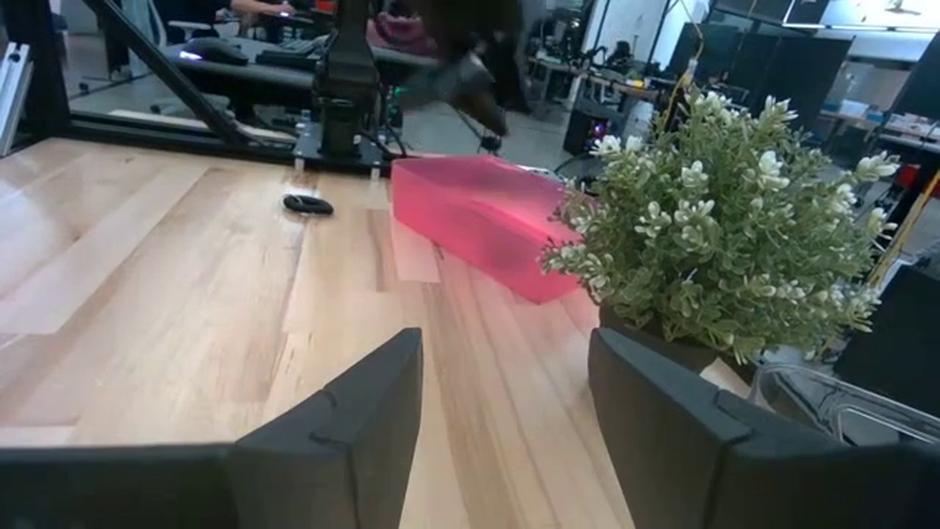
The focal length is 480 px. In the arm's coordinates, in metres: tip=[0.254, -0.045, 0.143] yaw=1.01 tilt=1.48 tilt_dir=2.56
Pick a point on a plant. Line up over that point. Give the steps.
Plant: pixel (720, 221)
Where the gripper would land: below the picture
Offset right in the picture ≈ 0.121 m
Offset up in the picture ≈ 0.137 m
Picture right, in the arm's axes = (cos(yaw), sin(yaw)) = (cos(1.01), sin(1.01)) = (0.532, 0.847)
Picture up, in the arm's axes = (-sin(yaw), cos(yaw)) = (-0.847, 0.532)
Move = offset right × picture right + offset up × picture up = 0.121 × (0.532, 0.847) + 0.137 × (-0.847, 0.532) = (-0.052, 0.175) m
Target = tip + move = (0.254, -0.045) + (-0.052, 0.175) = (0.202, 0.130) m
Length of the move = √((-0.052)² + 0.175²) = 0.183 m
Lined up before moving (within 0.02 m)? 0.183 ≥ 0.02, so no
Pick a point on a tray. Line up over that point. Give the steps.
Tray: pixel (485, 221)
Where the gripper would land: below the picture
Offset right in the picture ≈ 0.029 m
Offset up in the picture ≈ 0.367 m
Picture right, in the arm's axes = (cos(yaw), sin(yaw)) = (cos(1.01), sin(1.01)) = (0.532, 0.847)
Picture up, in the arm's axes = (-sin(yaw), cos(yaw)) = (-0.847, 0.532)
Move = offset right × picture right + offset up × picture up = 0.029 × (0.532, 0.847) + 0.367 × (-0.847, 0.532) = (-0.295, 0.220) m
Target = tip + move = (0.254, -0.045) + (-0.295, 0.220) = (-0.041, 0.175) m
Length of the move = √((-0.295)² + 0.220²) = 0.368 m
Lined up before moving (within 0.02 m)? 0.368 ≥ 0.02, so no
